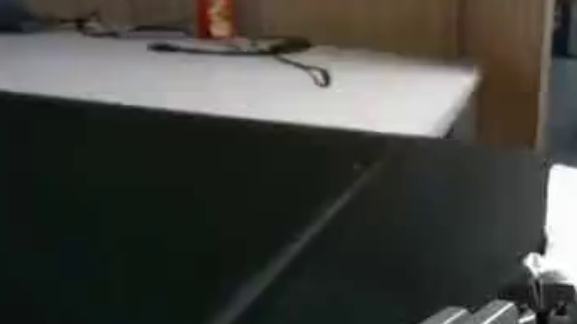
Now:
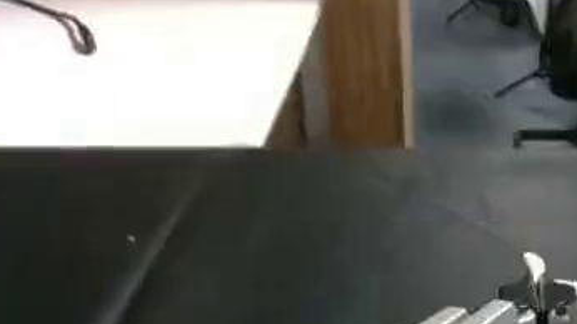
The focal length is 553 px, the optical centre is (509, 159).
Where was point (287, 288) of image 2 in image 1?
[449, 201]
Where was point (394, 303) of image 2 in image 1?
[519, 217]
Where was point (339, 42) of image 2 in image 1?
[487, 114]
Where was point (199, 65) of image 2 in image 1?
[393, 102]
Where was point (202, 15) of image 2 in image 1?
[395, 77]
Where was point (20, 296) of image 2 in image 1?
[297, 182]
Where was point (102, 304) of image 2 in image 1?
[340, 192]
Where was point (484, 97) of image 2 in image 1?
out of view
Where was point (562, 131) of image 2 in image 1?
out of view
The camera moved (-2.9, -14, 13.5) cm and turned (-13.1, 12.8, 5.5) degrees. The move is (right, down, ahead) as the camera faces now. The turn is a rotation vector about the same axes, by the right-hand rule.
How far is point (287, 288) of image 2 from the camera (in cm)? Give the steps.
Match in image 1: (449, 201)
Lens distortion: small
With the camera's turn undone = (449, 201) rotated by (13.1, -12.8, -5.5) degrees = (316, 85)
Disparity in y = 85 - 288 = -203 px
Pixels from centre = 85 - 159 = -74 px
Depth = (focal length × move down - pixels from centre × move ahead) / disparity = (553 × (-14) - (-74) × 13.5) / (-203) = (-7742 - (-999)) / (-203) = -6743 / (-203) = 33.2 cm
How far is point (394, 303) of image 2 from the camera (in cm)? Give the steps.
Match in image 1: (519, 217)
Lens distortion: small
With the camera's turn undone = (519, 217) rotated by (13.1, -12.8, -5.5) degrees = (393, 94)
Disparity in y = 94 - 303 = -209 px
Pixels from centre = 94 - 159 = -65 px
Depth = (focal length × move down - pixels from centre × move ahead) / disparity = (553 × (-14) - (-65) × 13.5) / (-209) = (-7742 - (-877.5)) / (-209) = -6864.5 / (-209) = 32.8 cm
